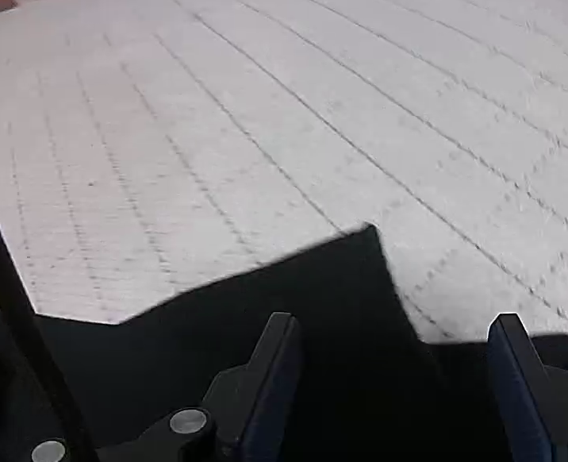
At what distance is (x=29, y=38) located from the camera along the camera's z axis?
18.23 inches

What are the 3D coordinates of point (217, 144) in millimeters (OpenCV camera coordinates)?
(-37, -46, 259)

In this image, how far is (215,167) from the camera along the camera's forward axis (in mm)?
250

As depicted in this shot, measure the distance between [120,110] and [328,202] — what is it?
0.17 meters

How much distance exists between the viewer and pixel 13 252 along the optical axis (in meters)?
0.26

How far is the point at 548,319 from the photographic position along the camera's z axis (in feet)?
0.52

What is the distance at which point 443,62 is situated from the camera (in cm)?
25.5

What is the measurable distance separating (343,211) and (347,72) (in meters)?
0.10

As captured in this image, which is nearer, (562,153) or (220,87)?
(562,153)

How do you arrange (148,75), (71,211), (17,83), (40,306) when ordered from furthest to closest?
(17,83), (148,75), (71,211), (40,306)

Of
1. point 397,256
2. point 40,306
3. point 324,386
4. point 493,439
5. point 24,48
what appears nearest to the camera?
point 493,439

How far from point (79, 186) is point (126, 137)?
0.04 metres

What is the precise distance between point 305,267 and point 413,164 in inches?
2.80

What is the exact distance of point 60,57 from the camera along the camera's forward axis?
394 mm

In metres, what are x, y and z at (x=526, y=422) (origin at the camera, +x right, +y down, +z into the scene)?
(0.043, 0.037, 0.077)

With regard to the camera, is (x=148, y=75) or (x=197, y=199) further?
(x=148, y=75)

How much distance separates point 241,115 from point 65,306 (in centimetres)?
14.0

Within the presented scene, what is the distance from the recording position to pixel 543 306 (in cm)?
16.2

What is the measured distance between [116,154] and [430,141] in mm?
182

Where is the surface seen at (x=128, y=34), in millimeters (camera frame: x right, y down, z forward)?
(-140, -163, 380)

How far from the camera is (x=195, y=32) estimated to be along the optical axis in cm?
34.5

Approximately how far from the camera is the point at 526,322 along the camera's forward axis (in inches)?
6.32

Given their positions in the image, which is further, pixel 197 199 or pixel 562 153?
pixel 197 199
